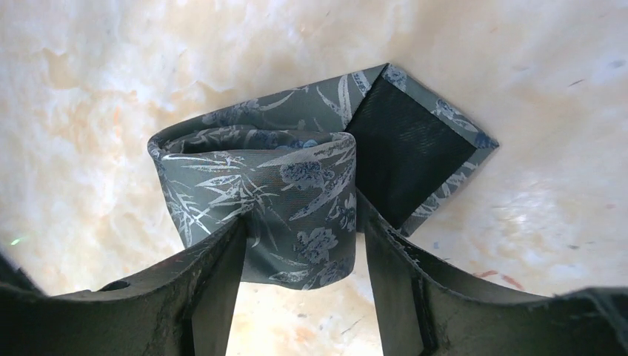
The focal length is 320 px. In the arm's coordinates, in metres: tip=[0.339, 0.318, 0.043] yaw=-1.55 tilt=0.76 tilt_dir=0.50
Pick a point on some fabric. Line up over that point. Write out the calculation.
Fabric: pixel (255, 161)
Going straight down, the gripper lands at: (305, 224)
Error right in the picture ≈ -0.008 m
Error up in the picture ≈ 0.032 m
Picture right, in the arm's axes = (cos(yaw), sin(yaw)) = (cos(-1.55), sin(-1.55)) = (0.021, -1.000)
Picture up, in the arm's axes = (-sin(yaw), cos(yaw)) = (1.000, 0.021)
Move = error right × picture right + error up × picture up = -0.008 × (0.021, -1.000) + 0.032 × (1.000, 0.021) = (0.032, 0.009) m
New position = tip + move = (0.339, 0.318) + (0.032, 0.009) = (0.371, 0.327) m
Length of the move = √(0.032² + 0.009²) = 0.033 m
Lined up already (within 0.02 m)? 0.033 ≥ 0.02, so no
